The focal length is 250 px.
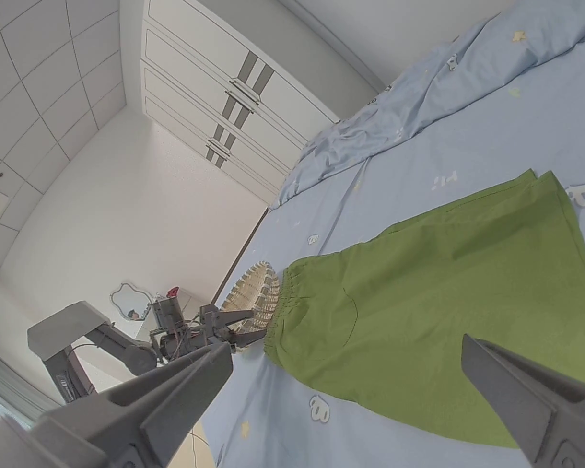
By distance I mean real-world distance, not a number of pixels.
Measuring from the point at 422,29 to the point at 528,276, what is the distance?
1.562m

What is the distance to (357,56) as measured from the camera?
1.382 m

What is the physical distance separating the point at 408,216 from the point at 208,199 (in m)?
3.397

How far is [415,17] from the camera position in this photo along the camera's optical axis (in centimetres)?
98.4

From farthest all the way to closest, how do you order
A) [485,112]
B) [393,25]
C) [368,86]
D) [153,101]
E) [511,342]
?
[153,101] > [368,86] > [393,25] > [485,112] > [511,342]

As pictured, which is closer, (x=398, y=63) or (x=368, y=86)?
(x=398, y=63)

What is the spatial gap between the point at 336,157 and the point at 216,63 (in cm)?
114.0

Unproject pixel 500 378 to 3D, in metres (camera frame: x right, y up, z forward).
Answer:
(0.061, -0.046, 0.053)

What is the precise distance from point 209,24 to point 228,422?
1754mm

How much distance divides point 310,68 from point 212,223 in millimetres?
2697

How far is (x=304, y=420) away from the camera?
12.84 inches

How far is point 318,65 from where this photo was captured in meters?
1.319

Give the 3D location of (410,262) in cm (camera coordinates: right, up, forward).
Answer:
(14.6, -3.7, 28.6)

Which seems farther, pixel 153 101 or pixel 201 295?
pixel 201 295

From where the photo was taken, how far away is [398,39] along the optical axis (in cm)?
114.8

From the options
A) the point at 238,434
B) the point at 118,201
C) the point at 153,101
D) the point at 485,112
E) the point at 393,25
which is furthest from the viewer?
the point at 118,201

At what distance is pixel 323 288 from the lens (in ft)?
1.474

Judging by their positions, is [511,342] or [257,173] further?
[257,173]

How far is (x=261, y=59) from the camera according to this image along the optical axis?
120.9 cm

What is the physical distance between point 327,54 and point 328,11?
11.20 inches

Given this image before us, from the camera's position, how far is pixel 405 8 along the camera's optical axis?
0.969 m

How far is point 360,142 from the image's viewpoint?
73.6cm

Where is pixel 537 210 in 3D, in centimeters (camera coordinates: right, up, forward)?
(23.7, 2.1, 16.9)
